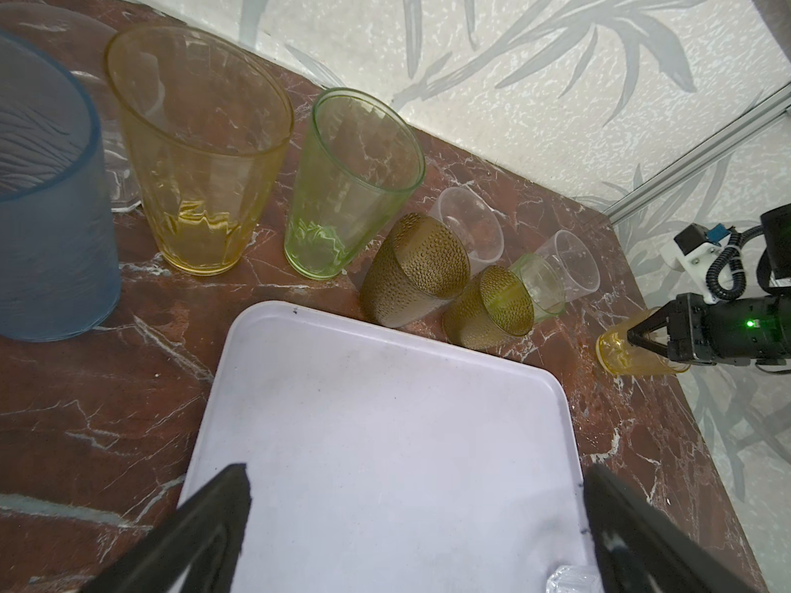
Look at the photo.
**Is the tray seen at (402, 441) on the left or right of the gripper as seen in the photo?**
left

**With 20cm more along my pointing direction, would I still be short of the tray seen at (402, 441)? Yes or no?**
No

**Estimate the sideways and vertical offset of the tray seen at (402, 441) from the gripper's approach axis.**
Left 1.4cm, down 15.3cm

